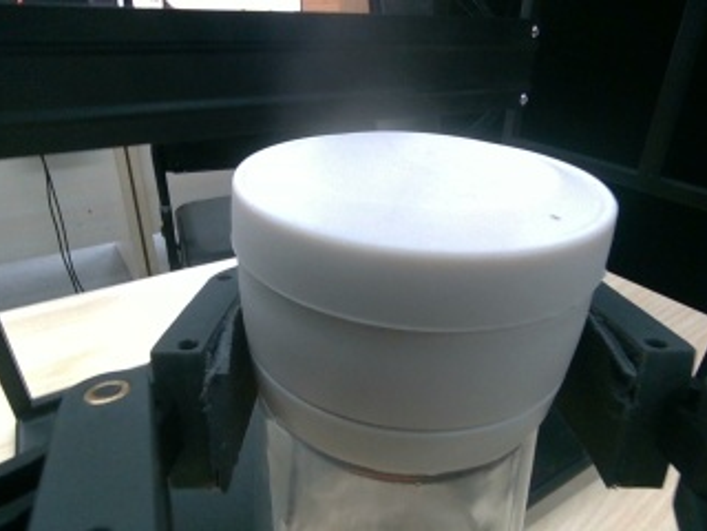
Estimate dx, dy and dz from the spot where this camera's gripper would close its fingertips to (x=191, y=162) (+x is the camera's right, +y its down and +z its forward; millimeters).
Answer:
(-342, -219, 869)

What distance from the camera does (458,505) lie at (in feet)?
0.253

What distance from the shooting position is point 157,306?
483 mm

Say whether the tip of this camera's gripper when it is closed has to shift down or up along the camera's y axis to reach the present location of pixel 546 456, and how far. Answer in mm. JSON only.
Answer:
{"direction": "down", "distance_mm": 119}

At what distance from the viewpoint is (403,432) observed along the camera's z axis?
0.067m

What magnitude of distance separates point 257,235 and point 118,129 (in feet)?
0.706

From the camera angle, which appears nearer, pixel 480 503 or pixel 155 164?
pixel 480 503

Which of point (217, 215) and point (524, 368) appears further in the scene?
point (217, 215)

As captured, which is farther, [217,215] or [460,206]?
[217,215]

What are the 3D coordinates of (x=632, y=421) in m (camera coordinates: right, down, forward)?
(0.043, 0.024, 0.073)

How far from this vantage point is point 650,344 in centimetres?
7.4

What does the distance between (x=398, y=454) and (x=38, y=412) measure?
36.4cm

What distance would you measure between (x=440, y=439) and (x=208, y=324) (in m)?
0.041

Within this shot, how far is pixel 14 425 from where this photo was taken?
1.143 ft

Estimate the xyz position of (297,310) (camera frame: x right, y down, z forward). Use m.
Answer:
(-0.007, 0.006, 0.063)

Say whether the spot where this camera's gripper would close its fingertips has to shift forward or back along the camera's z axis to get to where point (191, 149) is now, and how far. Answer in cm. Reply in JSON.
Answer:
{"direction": "forward", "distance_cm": 85.3}

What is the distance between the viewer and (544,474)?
30.4 cm

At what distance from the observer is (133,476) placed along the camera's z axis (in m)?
0.052

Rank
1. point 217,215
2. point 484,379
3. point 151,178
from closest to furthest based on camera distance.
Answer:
point 484,379, point 217,215, point 151,178

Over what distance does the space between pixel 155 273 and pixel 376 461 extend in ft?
5.399

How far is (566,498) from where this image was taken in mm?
304

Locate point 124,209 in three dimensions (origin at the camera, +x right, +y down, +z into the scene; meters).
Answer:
(-0.706, -0.174, 1.477)

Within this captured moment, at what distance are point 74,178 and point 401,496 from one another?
5.081 feet

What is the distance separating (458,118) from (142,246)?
1404mm

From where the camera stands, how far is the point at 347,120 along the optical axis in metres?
0.305

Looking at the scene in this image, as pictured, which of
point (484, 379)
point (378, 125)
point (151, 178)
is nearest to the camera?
point (484, 379)

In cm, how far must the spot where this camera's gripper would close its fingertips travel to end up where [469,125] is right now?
27.7
